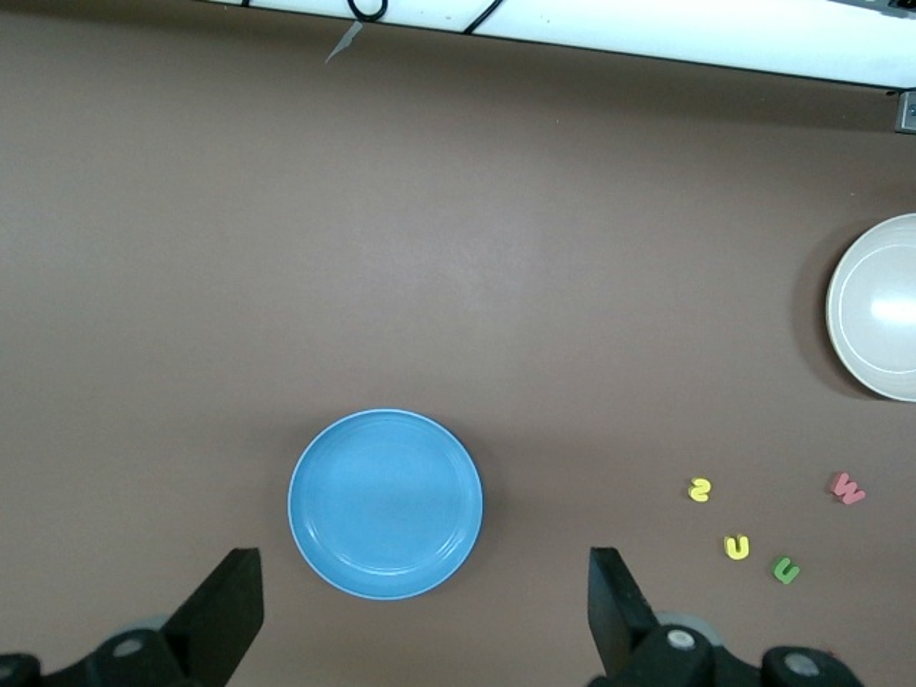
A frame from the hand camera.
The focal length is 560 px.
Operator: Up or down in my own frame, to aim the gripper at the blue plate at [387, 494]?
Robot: down
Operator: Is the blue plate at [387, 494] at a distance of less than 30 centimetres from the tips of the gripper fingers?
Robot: no
